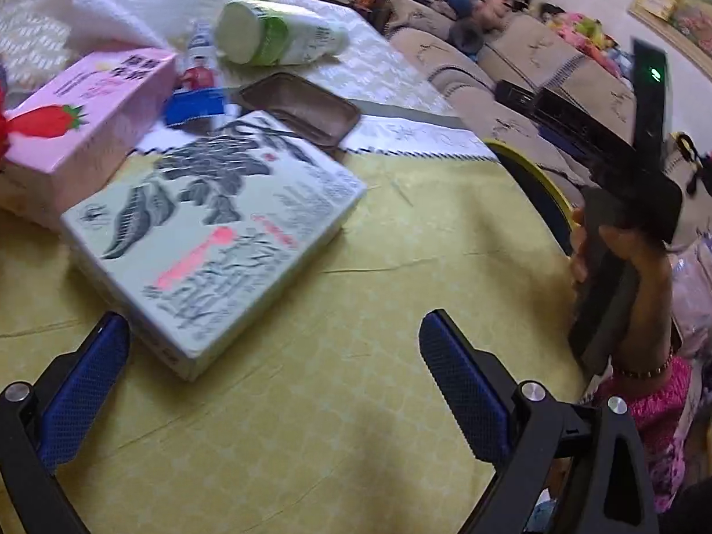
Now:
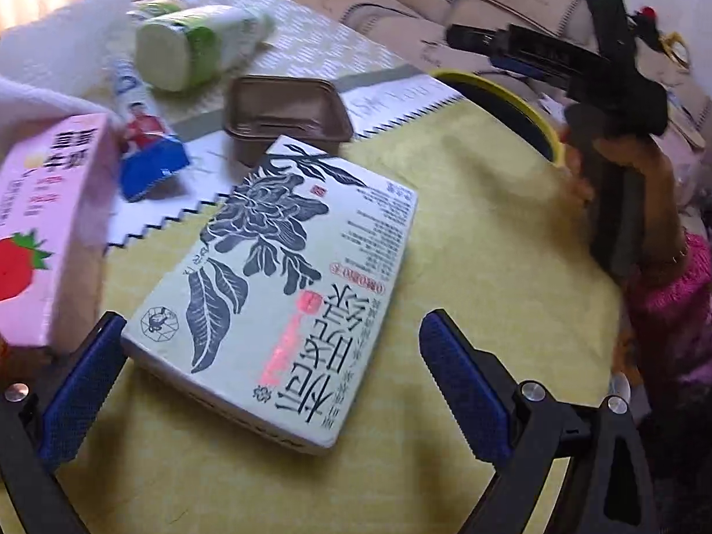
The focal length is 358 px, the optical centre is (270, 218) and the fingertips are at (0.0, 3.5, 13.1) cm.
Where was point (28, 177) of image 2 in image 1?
[94, 75]
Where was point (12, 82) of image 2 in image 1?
[113, 4]
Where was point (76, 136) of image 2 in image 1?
[144, 61]
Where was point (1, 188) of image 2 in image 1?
[70, 76]
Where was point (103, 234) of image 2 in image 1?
[134, 141]
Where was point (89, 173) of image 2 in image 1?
[142, 87]
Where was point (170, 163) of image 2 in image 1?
[209, 108]
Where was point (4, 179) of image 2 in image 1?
[75, 70]
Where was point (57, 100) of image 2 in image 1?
[142, 32]
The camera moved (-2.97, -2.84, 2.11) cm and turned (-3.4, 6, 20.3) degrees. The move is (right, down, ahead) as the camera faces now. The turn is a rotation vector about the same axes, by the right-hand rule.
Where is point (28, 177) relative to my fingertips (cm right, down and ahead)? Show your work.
In image 1: (94, 75)
Lens distortion: too large to triangulate
Depth by eye ≈ 12.7 cm
Right of the camera ≈ -10.4 cm
Down from the camera ≈ -1.8 cm
From the fingertips = (right, down, depth) − fingertips = (-10.4, -1.8, 12.7) − (0.0, 3.5, 13.1) = (-10.4, -5.3, -0.4) cm
Between the fingers? no
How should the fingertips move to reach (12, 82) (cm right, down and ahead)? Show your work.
In image 1: (113, 4)
Lens distortion: too large to triangulate
Depth by eye ≈ 12.5 cm
Right of the camera ≈ -12.0 cm
Down from the camera ≈ -6.3 cm
From the fingertips = (right, down, depth) − fingertips = (-12.0, -6.3, 12.5) − (0.0, 3.5, 13.1) = (-12.0, -9.8, -0.6) cm
Between the fingers? no
